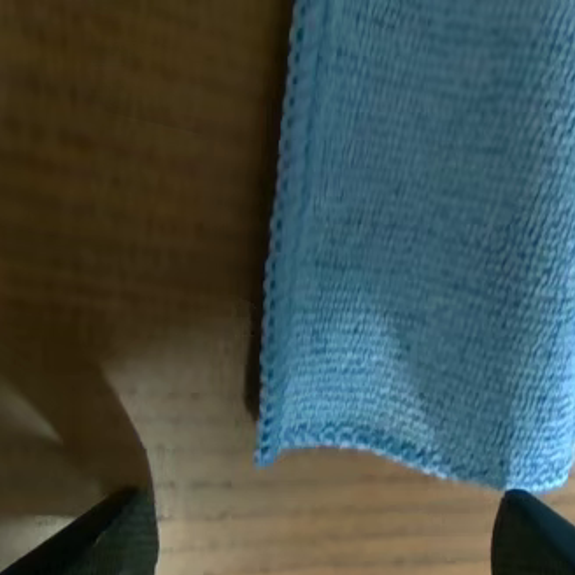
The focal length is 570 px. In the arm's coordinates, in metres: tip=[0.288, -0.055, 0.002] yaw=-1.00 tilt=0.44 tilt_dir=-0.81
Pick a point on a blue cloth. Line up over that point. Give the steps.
Blue cloth: pixel (574, 255)
Spot straight below the gripper: (277, 459)
Offset right in the image: about 0.041 m
Offset up in the image: about 0.043 m
Image right, in the arm's axes = (cos(yaw), sin(yaw)) = (cos(-1.00), sin(-1.00)) = (0.540, -0.841)
Image up, in the arm's axes = (-sin(yaw), cos(yaw)) = (0.841, 0.540)
Move = offset right * image right + offset up * image up = 0.041 * (0.540, -0.841) + 0.043 * (0.841, 0.540) = (0.058, -0.011) m
Goal = tip + move = (0.288, -0.055) + (0.058, -0.011) = (0.346, -0.066) m
Length of the move = sqrt(0.058^2 + (-0.011)^2) = 0.059 m
Lined up before moving (within 0.02 m)? 0.059 >= 0.02, so no
